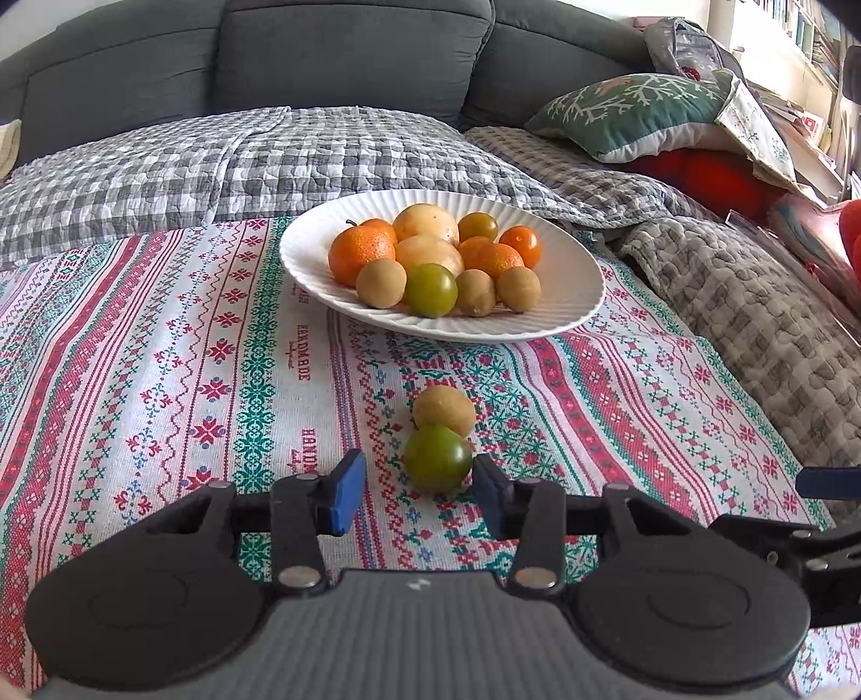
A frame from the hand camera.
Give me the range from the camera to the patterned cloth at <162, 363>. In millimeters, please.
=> Approximately 190 mm.
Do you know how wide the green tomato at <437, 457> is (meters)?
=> Approximately 0.027 m.
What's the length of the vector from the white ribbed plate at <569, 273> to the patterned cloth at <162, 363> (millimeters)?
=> Approximately 260 mm.
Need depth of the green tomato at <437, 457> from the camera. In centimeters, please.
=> Approximately 15.5 cm.
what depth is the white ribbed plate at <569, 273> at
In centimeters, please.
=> Approximately 25.5 cm.
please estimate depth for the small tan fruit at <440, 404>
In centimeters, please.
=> Approximately 17.4 cm.
